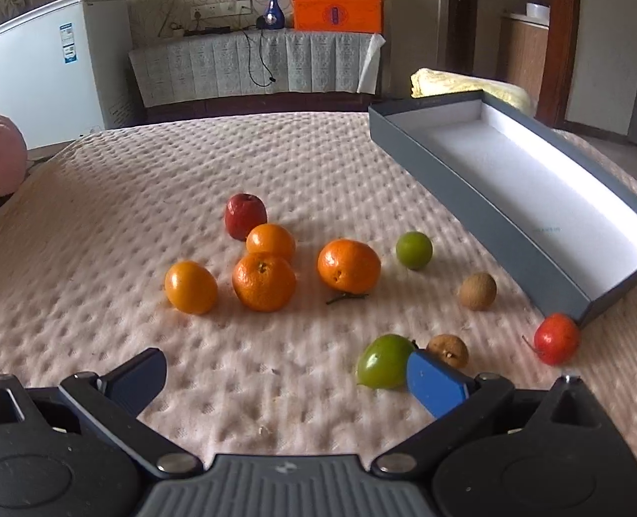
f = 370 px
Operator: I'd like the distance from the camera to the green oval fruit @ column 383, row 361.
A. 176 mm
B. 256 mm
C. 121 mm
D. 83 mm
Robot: A.
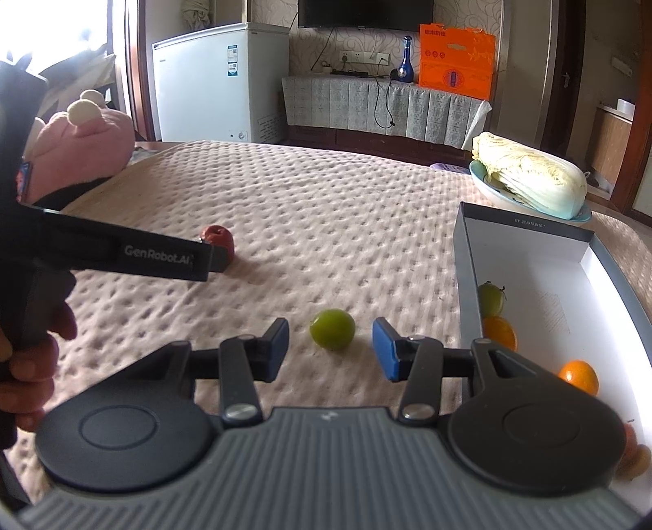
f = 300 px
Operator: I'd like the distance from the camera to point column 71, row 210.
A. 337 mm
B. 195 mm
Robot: A.
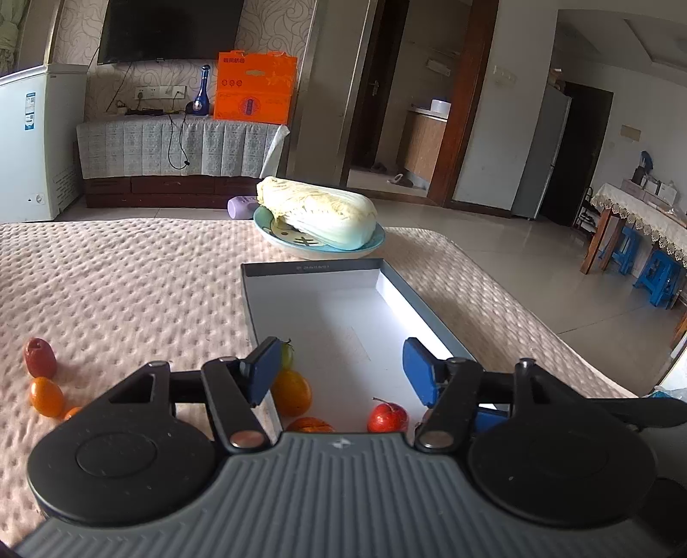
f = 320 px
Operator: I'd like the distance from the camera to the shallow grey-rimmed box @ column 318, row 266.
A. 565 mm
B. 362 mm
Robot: B.
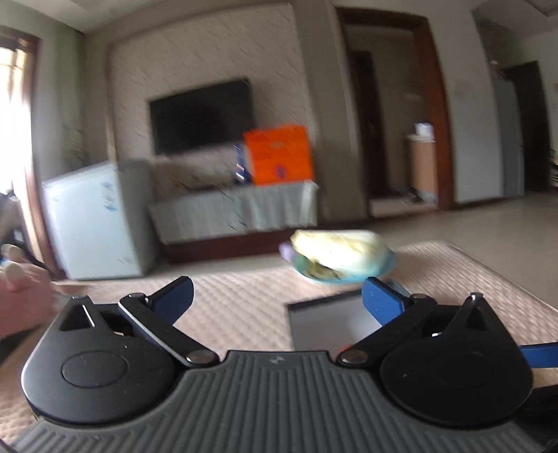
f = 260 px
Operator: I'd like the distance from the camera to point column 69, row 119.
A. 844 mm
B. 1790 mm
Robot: B.
